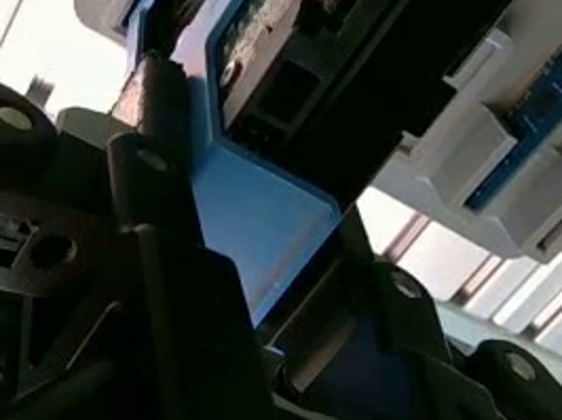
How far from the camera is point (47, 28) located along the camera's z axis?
0.292 metres

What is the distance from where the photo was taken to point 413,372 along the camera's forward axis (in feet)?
0.338

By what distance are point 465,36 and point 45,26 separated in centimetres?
20.7

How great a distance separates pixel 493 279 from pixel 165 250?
0.972 feet

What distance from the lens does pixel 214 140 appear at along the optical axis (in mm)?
128

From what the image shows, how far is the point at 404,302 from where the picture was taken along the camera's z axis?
124mm

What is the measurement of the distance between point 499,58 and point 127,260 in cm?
23.1

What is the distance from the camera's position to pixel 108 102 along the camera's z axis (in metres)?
0.309

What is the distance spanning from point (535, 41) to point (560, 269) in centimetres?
10.9

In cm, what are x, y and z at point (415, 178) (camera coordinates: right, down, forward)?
(5.0, -1.2, 32.9)

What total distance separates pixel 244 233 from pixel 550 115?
0.194m

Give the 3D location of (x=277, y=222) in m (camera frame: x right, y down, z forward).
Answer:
(-0.001, 0.002, 0.133)

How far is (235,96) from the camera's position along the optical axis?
13.3cm

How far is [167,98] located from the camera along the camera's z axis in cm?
14.3

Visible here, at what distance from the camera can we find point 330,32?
0.124 meters

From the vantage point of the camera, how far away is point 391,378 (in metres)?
0.106

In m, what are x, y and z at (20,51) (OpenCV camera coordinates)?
(-0.095, -0.058, 0.295)

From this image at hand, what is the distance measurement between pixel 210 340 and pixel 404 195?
0.257 metres
